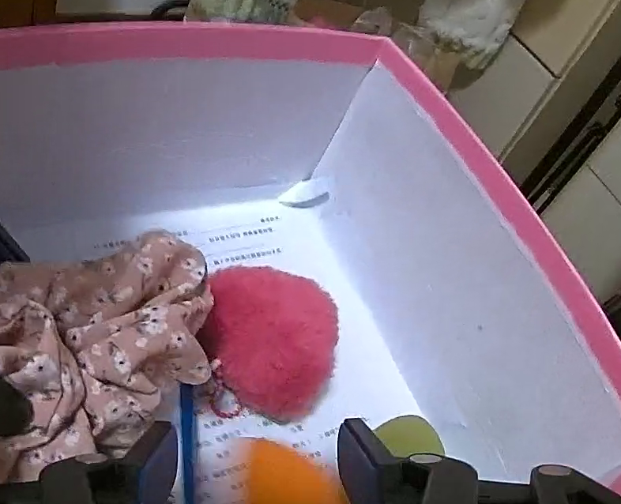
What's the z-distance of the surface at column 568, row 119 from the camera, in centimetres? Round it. About 109 cm
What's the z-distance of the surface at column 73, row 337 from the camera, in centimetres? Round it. About 16 cm
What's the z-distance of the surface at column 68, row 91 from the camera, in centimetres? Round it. About 19 cm
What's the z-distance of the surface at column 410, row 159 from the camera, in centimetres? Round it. About 26 cm
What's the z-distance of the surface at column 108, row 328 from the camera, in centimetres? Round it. About 17 cm
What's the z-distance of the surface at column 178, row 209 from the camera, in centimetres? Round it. About 28 cm
